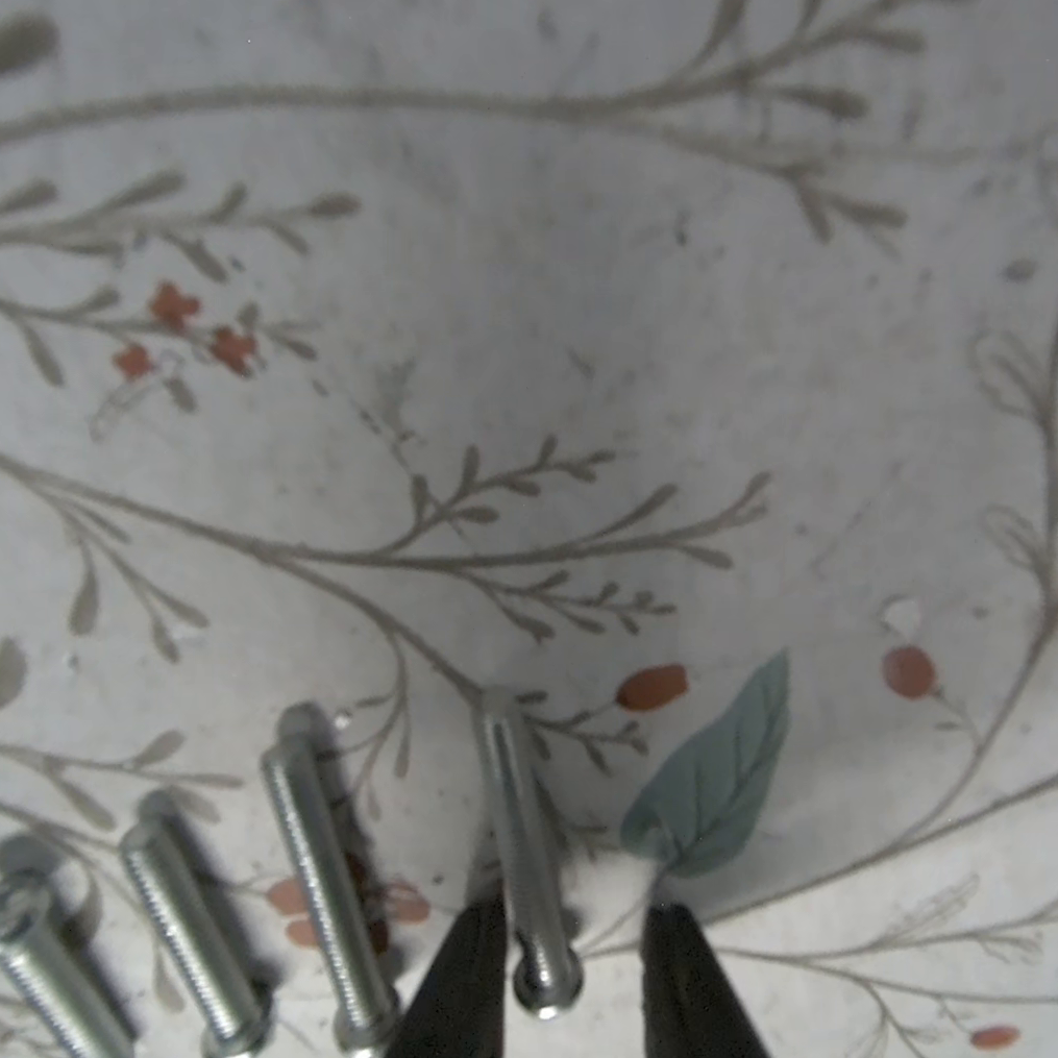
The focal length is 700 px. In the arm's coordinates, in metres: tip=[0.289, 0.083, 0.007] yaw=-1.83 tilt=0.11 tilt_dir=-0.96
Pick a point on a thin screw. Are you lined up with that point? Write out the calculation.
Thin screw: pixel (552, 969)
Where the gripper would land: (586, 942)
Error right in the image ≈ -0.005 m
Error up in the image ≈ -0.001 m
Image right, in the arm's axes = (cos(yaw), sin(yaw)) = (cos(-1.83), sin(-1.83)) = (-0.256, -0.967)
Image up, in the arm's axes = (-sin(yaw), cos(yaw)) = (0.967, -0.256)
Move = error right × image right + error up × image up = -0.005 × (-0.256, -0.967) + (-0.001) × (0.967, -0.256) = (0.000, 0.005) m
Goal = tip + move = (0.289, 0.083) + (0.000, 0.005) = (0.289, 0.088) m
Distance to move = √(0.000² + 0.005²) = 0.005 m
Lined up (within 0.02 m)? 0.005 < 0.02, so yes
